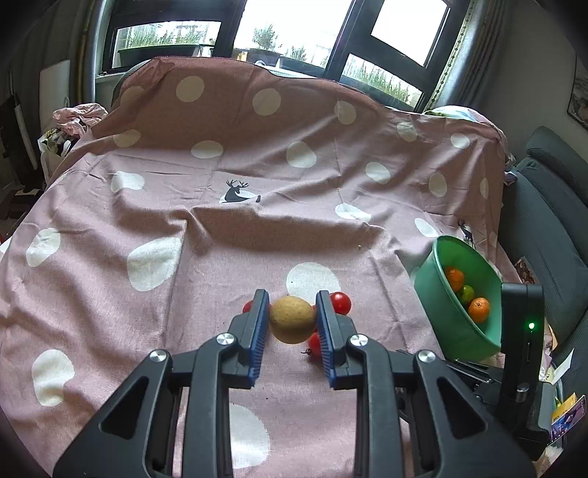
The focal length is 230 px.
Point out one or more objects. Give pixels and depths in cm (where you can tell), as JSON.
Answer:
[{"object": "tomatoes", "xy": [339, 302], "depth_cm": 23.0}, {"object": "window", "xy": [257, 33]}, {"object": "green light", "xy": [531, 326]}, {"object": "green bowl", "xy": [441, 331], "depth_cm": 20.8}, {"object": "pink dotted cloth", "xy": [220, 228], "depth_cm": 26.7}, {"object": "round yellow-brown fruit", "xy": [293, 319], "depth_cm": 11.7}]

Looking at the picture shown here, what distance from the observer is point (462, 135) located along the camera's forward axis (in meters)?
0.518

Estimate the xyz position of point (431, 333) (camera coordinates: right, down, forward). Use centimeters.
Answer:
(15.8, 10.7, 21.0)

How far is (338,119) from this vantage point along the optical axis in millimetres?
497

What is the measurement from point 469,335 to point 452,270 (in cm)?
16.0

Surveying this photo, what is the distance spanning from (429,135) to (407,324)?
596 millimetres

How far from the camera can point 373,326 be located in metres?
0.237

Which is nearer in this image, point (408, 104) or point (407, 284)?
point (407, 284)

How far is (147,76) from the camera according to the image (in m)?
0.340

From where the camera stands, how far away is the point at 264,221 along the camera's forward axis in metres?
0.281

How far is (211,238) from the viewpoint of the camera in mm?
262

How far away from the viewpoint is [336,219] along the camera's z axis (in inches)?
12.49

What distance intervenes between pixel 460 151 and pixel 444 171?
4.17 inches

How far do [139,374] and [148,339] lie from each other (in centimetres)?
11.4

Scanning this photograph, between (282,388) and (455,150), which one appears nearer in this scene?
(282,388)

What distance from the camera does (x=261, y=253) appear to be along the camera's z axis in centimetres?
27.9

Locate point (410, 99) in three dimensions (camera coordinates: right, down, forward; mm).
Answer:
(776, -948, 1155)

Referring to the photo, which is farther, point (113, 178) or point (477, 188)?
point (477, 188)
